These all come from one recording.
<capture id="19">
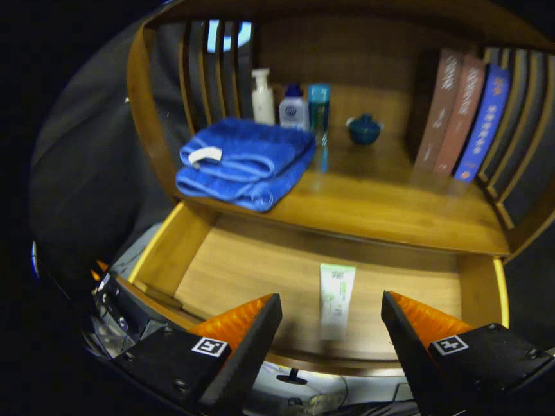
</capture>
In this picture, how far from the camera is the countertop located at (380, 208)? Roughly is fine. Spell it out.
twenty-five centimetres
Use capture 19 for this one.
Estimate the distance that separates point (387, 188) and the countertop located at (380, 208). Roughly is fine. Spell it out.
five centimetres
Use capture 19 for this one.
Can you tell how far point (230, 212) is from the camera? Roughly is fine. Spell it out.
twenty-nine centimetres
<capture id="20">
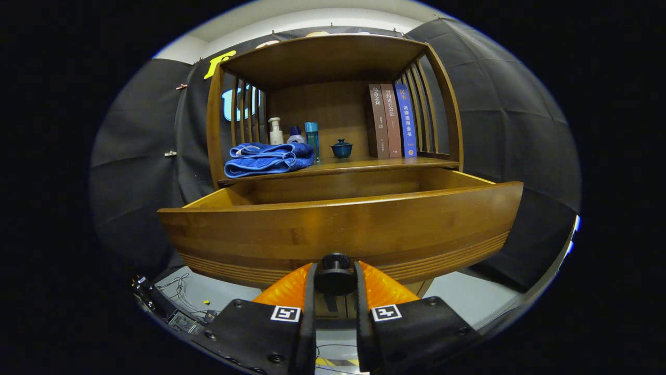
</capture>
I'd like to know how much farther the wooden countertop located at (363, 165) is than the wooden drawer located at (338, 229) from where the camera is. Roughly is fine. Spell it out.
sixteen centimetres
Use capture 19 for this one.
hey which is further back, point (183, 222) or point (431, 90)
point (183, 222)
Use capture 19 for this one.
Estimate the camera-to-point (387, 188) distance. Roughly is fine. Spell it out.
twenty-eight centimetres
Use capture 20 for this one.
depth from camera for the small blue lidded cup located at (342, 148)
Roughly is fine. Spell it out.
fifty-one centimetres
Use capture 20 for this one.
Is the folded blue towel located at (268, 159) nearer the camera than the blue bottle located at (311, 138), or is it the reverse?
the folded blue towel
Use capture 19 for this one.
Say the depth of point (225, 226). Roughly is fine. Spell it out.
forty-two centimetres
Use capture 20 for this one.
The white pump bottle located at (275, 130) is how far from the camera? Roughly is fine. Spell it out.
forty-eight centimetres
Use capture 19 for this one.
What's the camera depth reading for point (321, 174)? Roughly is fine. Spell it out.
thirty-two centimetres
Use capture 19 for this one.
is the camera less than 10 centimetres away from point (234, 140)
no
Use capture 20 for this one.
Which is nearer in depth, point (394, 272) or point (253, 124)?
point (394, 272)
